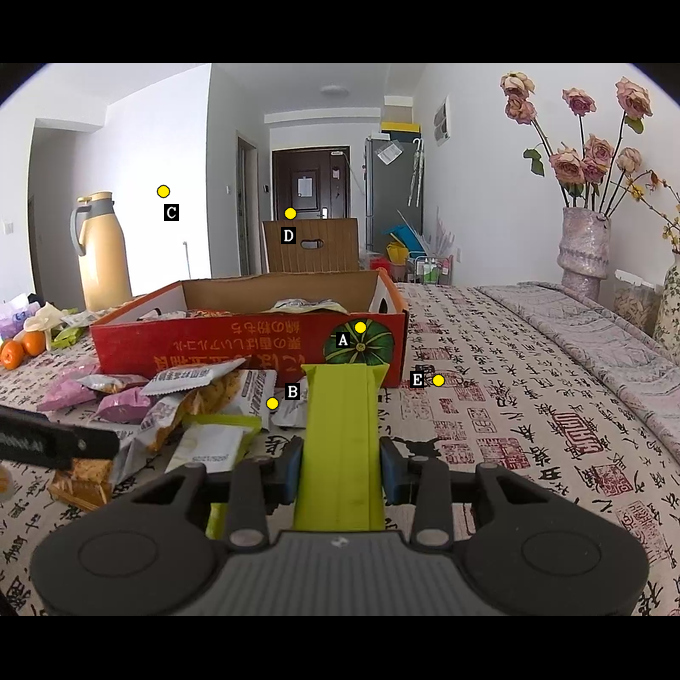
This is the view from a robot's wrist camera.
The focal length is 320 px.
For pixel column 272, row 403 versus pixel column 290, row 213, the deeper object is pixel column 290, row 213.
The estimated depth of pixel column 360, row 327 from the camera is 25.4 centimeters.
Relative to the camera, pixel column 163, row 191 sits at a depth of 229.3 centimeters.
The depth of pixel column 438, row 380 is 29.6 centimeters.
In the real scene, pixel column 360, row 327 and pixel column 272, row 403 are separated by 9.7 centimeters, point to point.
